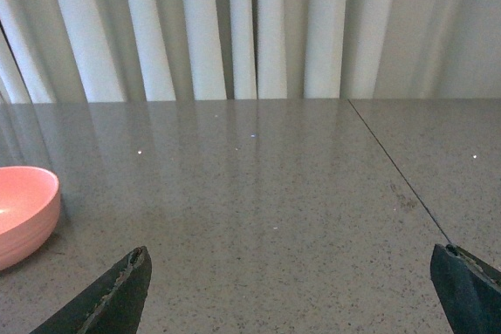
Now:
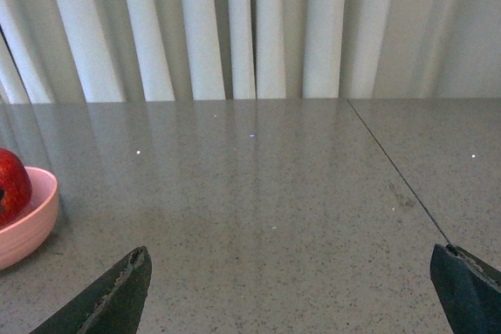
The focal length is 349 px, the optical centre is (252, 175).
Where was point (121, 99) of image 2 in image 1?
[122, 99]
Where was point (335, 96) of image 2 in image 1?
[336, 96]
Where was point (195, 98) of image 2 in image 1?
[197, 98]
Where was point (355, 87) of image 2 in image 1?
[356, 88]
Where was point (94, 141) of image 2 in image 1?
[95, 141]
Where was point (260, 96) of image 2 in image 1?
[261, 96]
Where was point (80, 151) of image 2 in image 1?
[82, 151]
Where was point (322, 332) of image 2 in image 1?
[324, 333]
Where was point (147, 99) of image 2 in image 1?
[149, 99]
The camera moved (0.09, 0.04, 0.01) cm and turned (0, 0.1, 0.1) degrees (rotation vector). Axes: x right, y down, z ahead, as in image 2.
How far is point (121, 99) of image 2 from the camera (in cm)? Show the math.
Match in image 1: (122, 99)
Lens distortion: small
Without the rotation = (122, 99) rotated by (0, -0.1, -0.1) degrees = (121, 99)
Disparity in x = 121 - 121 = 0 px, too small to triangulate
Estimated depth ≈ 73.6 cm
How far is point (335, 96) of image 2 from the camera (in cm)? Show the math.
Match in image 1: (336, 96)
Lens distortion: small
Without the rotation = (336, 96) rotated by (0, -0.1, -0.1) degrees = (335, 96)
Disparity in x = 335 - 335 = 0 px, too small to triangulate
Estimated depth ≈ 74.1 cm
